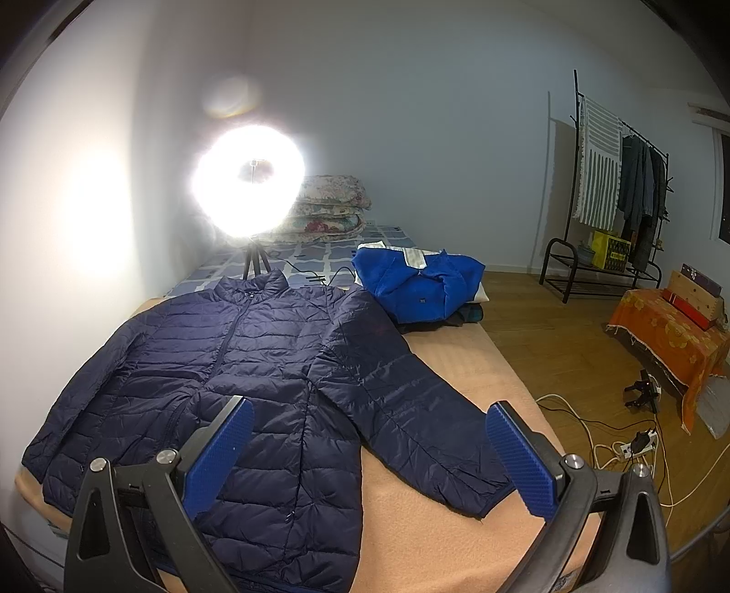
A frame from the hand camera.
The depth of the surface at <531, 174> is 1679 millimetres.
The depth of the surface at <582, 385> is 880 millimetres.
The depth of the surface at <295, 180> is 765 millimetres.
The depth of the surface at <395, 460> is 331 millimetres.
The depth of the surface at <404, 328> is 634 millimetres.
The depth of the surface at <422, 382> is 458 millimetres.
